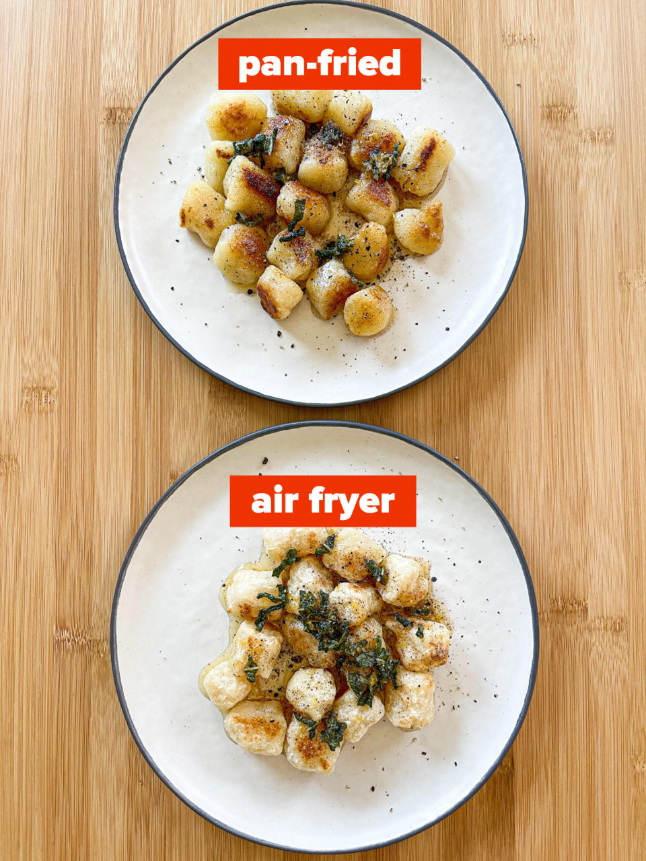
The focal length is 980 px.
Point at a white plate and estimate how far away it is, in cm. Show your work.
Pixel: (386, 756)
Opposite edges: (110, 632), (534, 666)
Apparent size = √((534 - 110)² + (666 - 632)²) = 425 px
Physical size ≈ 21.5 cm
Depth = focal length · physical size / apparent size = 980 · 21.5 / 425 = 49.6 cm
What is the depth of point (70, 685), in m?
0.520
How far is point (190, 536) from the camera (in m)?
0.500
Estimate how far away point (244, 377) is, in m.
0.503
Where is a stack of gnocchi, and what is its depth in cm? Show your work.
Pixel: (316, 200)
Opposite edges: (205, 167), (440, 237)
Apparent size = √((440 - 205)² + (237 - 167)²) = 245 px
Physical size ≈ 12.6 cm
Depth = focal length · physical size / apparent size = 980 · 12.6 / 245 = 50.4 cm
